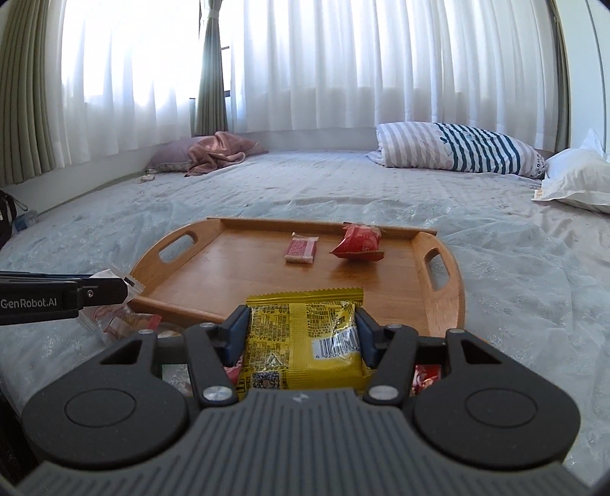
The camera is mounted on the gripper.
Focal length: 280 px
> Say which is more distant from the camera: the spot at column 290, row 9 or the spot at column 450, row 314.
the spot at column 290, row 9
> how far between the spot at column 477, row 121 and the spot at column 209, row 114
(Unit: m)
approx. 1.65m
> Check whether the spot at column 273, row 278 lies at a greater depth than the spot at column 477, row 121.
nope
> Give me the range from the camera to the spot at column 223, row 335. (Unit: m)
approx. 0.10m
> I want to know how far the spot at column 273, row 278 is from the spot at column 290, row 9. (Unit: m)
approx. 1.85m
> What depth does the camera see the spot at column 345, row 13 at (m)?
approx. 1.31m
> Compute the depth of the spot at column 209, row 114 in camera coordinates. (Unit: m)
approx. 1.60m
